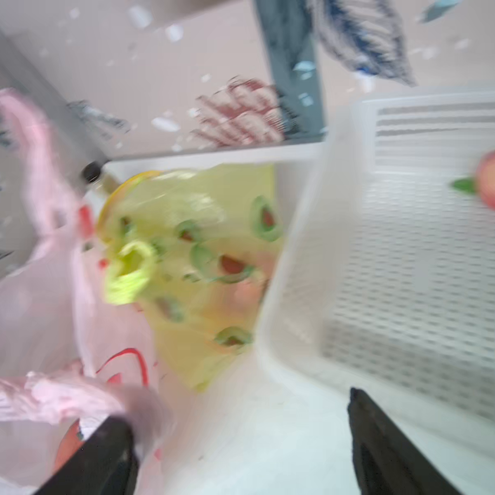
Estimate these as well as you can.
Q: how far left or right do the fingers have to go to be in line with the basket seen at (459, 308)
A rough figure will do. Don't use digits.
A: right by two hundred twenty-eight millimetres
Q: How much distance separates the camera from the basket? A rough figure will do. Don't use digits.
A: two hundred ninety-eight millimetres
